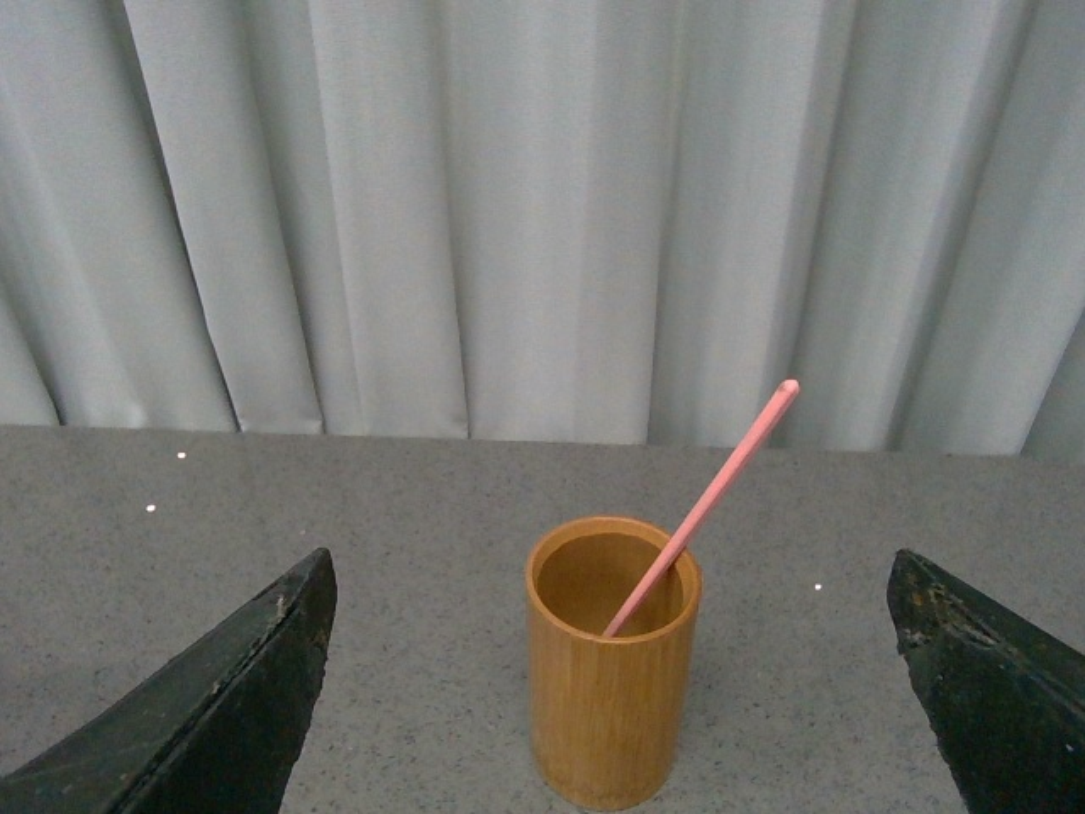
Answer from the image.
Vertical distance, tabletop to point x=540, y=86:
30 centimetres.
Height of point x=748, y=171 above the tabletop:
24 centimetres.
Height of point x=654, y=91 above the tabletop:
30 centimetres.
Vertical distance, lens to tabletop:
35 centimetres.
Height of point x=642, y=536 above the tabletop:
12 centimetres.
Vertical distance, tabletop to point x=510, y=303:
13 centimetres.
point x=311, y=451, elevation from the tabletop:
0 centimetres.
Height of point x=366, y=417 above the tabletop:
2 centimetres.
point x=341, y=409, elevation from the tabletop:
2 centimetres.
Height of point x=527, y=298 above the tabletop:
14 centimetres.
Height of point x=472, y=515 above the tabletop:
0 centimetres.
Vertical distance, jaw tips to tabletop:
28 centimetres.
